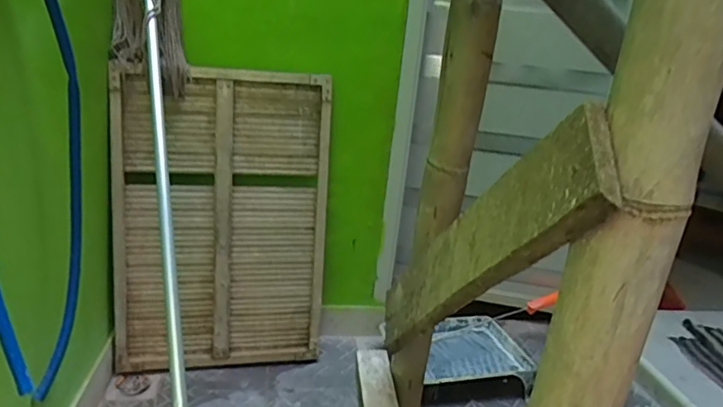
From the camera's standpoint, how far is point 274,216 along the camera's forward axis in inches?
52.28

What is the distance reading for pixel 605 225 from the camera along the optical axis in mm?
333

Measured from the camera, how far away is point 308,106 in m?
1.299

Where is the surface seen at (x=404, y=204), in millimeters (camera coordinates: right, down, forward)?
(119, 3, 1520)

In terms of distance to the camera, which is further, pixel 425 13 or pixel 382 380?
pixel 425 13

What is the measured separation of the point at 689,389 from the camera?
1311mm

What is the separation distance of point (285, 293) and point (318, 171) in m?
0.324

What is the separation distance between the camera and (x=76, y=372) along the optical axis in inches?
43.91

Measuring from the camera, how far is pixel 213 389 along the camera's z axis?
127.7 cm

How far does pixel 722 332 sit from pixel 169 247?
59.87 inches

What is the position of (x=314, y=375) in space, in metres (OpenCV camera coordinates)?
(-0.118, 0.432, 1.365)

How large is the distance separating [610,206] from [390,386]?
0.671 meters

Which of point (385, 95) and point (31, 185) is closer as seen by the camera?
point (31, 185)

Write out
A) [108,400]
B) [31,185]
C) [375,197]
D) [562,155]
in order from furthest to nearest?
[375,197]
[108,400]
[31,185]
[562,155]

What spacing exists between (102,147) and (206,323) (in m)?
0.483

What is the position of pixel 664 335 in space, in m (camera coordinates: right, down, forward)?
(0.857, 0.373, 1.534)

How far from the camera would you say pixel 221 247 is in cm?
130.3

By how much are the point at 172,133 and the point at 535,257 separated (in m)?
1.032

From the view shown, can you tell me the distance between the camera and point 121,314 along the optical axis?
1.285 meters

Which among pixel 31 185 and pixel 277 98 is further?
pixel 277 98

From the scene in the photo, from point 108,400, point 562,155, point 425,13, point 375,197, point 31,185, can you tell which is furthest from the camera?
point 375,197

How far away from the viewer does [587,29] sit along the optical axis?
696 millimetres

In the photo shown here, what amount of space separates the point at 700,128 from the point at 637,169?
0.040m
